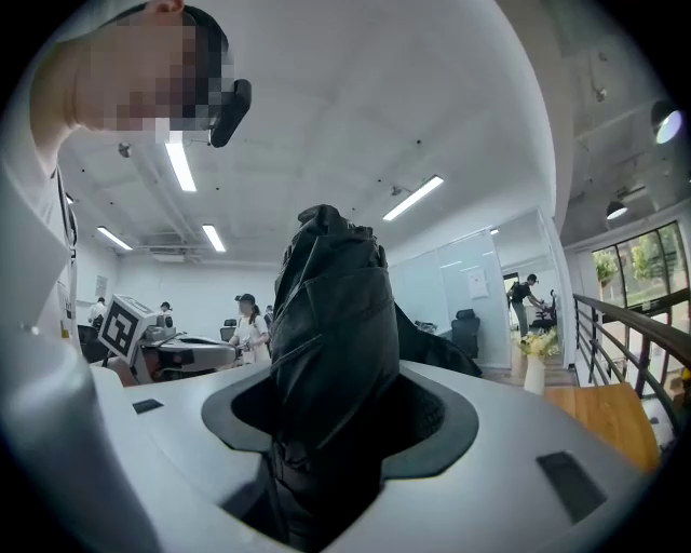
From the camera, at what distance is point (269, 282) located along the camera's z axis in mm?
4447

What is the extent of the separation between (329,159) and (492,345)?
420.3 centimetres

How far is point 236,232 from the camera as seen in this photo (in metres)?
3.862

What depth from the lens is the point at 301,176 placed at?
2.639m

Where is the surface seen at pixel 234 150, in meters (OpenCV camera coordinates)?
(-1.646, -1.893, 1.814)

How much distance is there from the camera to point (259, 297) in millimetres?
4215

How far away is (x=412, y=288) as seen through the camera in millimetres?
3824

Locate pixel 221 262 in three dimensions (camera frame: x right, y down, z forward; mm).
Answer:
(-3206, -373, 3688)

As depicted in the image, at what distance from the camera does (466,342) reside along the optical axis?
7.255ft

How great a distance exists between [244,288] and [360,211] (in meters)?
3.674

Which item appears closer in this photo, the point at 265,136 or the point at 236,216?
the point at 265,136

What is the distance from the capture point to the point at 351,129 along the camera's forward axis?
189.2 centimetres

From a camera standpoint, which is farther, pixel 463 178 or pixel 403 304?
pixel 403 304

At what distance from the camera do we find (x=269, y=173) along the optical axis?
2.417m

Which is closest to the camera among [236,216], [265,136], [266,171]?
[265,136]

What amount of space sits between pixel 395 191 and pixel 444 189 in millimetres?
1637

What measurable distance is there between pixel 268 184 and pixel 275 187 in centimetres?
16.0

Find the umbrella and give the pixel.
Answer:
(329, 325)
